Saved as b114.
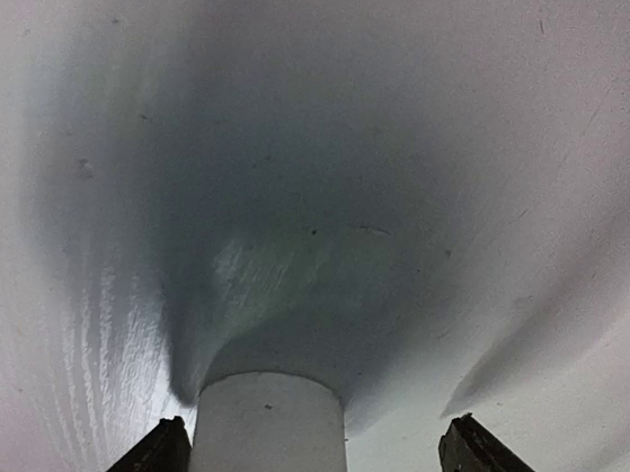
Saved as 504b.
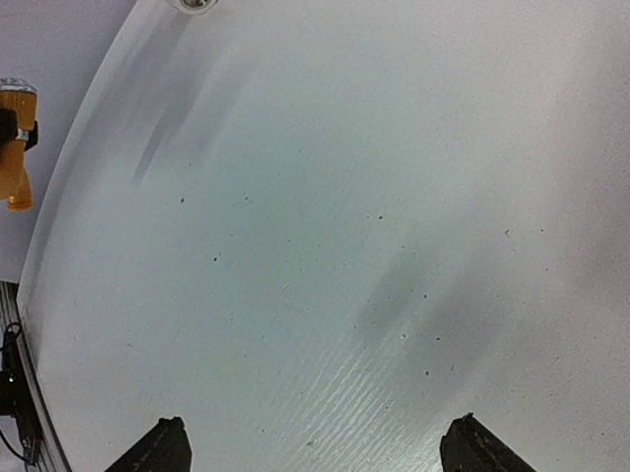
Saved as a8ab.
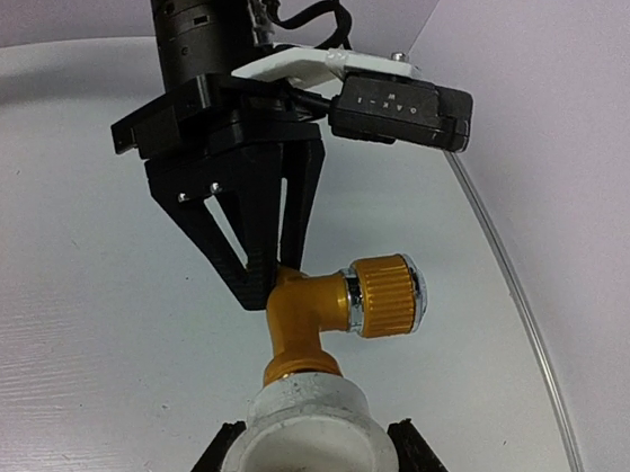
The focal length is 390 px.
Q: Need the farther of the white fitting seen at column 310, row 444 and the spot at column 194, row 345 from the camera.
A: the spot at column 194, row 345
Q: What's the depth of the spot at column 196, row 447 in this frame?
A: 26.4 cm
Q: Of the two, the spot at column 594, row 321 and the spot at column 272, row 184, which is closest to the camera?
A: the spot at column 272, row 184
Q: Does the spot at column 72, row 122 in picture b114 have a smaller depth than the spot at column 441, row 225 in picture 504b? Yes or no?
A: yes
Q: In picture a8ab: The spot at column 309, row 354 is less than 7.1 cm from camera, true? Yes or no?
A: no
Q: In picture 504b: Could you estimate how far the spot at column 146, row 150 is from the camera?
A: 30.0 cm
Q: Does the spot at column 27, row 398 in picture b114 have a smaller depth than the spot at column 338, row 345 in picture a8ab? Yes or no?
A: yes
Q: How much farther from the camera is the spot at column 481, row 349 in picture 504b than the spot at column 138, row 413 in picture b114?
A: 3.6 cm
